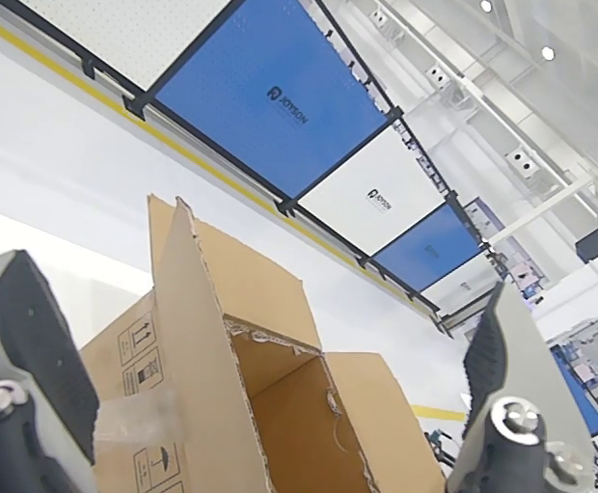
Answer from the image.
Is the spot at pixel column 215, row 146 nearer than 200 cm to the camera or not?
no

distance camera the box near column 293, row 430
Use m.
0.611 m

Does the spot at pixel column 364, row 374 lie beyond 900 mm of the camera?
no

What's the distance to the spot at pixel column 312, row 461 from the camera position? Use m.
0.581 m

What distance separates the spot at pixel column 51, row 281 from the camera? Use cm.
53.8 cm

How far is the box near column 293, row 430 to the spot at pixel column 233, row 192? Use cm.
255.4 cm

